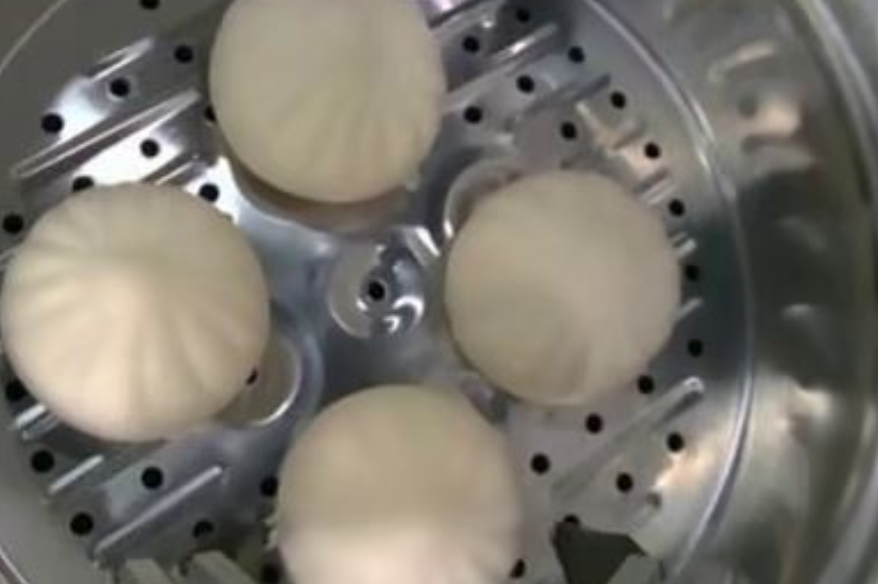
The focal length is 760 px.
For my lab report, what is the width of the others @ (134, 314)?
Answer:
7.3 cm
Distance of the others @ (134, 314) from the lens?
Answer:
19.8 cm
